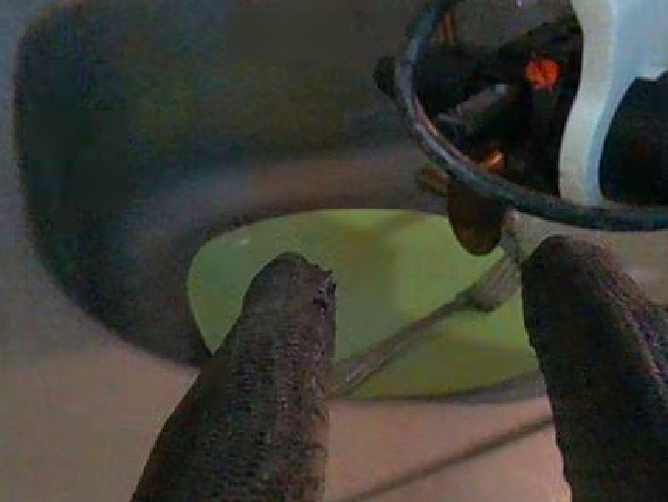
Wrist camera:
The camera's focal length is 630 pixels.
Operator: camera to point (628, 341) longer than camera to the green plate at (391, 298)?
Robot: No.
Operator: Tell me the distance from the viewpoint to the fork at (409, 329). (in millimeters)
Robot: 404 millimeters.
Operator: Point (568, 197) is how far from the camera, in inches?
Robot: 8.1 inches.
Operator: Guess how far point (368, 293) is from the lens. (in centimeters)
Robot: 42.1 centimeters.
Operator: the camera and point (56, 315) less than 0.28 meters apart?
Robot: Yes.
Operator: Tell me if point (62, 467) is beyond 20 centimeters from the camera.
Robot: No.
